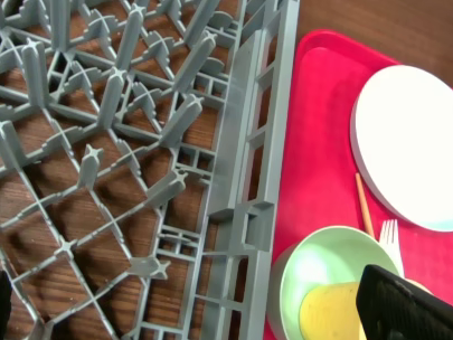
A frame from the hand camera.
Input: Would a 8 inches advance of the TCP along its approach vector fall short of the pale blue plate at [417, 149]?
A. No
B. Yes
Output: B
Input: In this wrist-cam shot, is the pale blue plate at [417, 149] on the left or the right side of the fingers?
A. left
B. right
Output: B
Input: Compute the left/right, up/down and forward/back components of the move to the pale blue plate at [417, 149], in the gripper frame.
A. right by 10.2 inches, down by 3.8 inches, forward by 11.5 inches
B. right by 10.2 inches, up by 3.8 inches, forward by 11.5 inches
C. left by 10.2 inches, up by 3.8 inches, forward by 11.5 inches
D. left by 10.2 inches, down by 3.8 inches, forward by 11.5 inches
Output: A
